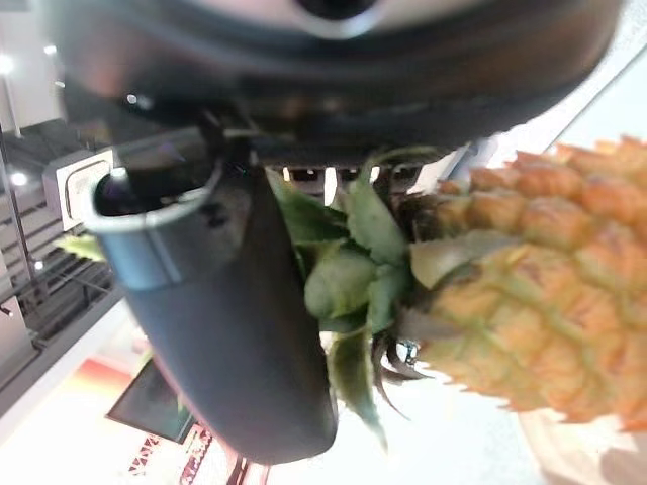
Estimate how far from the lens point x=221, y=396 is.
(A) 7.6cm
(B) 3.6cm
(C) 1.7cm
(D) 15.8cm
A
Tell me how far into the scene point x=463, y=347 sits, measured from the camera.
(A) 8.5cm
(B) 11.9cm
A
I want to know how far point x=485, y=180 is from the camera.
(A) 14.5cm
(B) 9.9cm
B
What is the distance between the camera and point x=275, y=430?
(A) 8.8cm
(B) 4.4cm
A
I need to know: is point x=343, y=377 over 20cm from the camera?
(A) Yes
(B) No
B
Taking depth into account, what's the distance between point x=221, y=396 and point x=467, y=259?
(A) 7.4cm
(B) 4.9cm
A
What is the direct line distance between point x=184, y=377 and point x=485, y=180?
(A) 17.4cm
(B) 10.5cm
(C) 48.0cm
(D) 28.9cm
B
